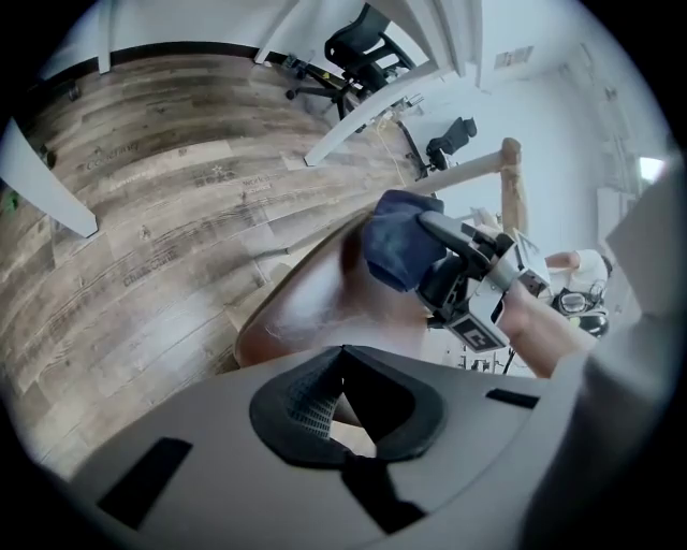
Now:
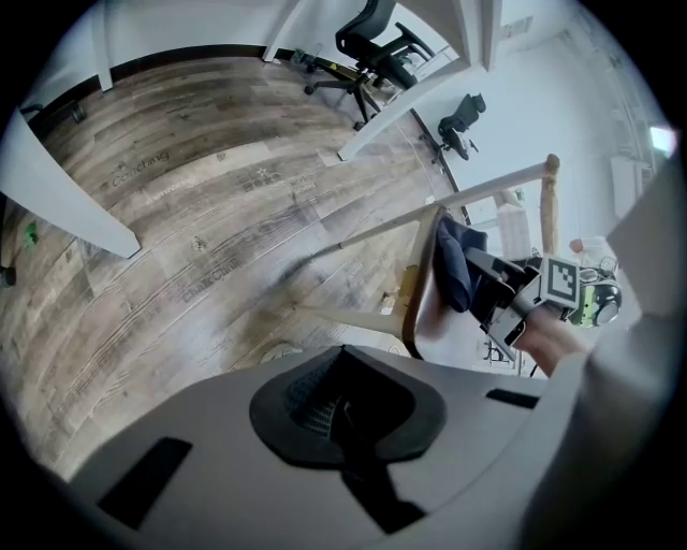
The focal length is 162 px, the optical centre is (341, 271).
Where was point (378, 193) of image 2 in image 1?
[343, 203]
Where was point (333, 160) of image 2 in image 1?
[297, 164]
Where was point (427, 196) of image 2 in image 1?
hidden
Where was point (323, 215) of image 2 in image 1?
[273, 217]
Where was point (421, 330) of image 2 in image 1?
moved
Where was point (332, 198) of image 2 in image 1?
[286, 201]
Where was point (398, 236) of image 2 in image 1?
hidden
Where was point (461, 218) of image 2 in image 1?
hidden
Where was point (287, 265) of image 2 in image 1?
[222, 264]
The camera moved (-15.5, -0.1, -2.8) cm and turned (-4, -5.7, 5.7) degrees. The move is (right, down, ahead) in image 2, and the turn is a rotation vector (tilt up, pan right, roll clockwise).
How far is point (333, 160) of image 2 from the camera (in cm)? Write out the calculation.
Same point in image 1: (297, 164)
Lens distortion: too large to triangulate
Depth by eye: about 68.9 cm
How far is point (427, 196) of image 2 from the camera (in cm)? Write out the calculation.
Same point in image 1: hidden, so can't triangulate
Depth by eye: about 137.6 cm
